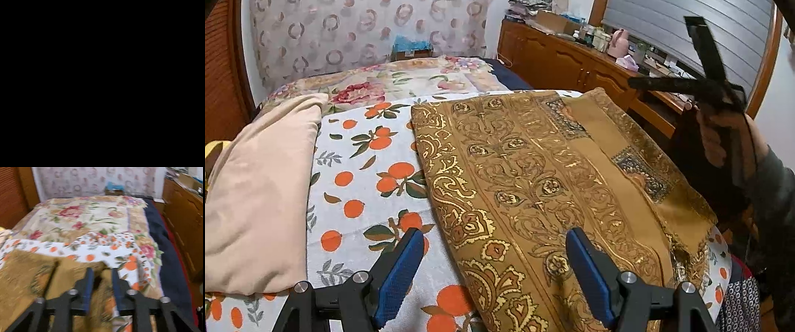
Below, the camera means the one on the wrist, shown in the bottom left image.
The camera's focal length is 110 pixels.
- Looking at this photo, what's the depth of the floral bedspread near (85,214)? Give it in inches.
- 34.9 inches.
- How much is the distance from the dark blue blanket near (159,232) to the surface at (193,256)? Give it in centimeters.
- 65.1 centimeters.
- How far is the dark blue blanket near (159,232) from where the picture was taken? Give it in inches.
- 26.3 inches.
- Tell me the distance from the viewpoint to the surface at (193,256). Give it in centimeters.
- 88.1 centimeters.
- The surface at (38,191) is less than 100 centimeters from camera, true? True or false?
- False.
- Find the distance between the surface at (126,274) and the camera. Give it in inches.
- 7.8 inches.
